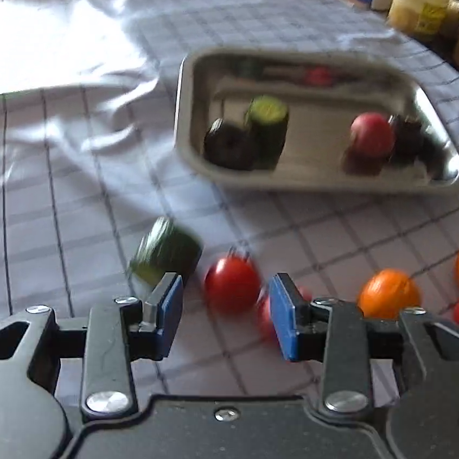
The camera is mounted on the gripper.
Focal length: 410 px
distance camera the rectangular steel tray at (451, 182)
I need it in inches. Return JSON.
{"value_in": 11.6}
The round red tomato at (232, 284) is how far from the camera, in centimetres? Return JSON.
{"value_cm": 22.2}
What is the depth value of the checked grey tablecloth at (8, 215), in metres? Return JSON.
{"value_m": 0.268}
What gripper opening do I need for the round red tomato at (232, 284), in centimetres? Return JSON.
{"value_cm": 3.6}
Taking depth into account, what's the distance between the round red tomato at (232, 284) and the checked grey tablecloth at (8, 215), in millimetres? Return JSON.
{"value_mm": 175}
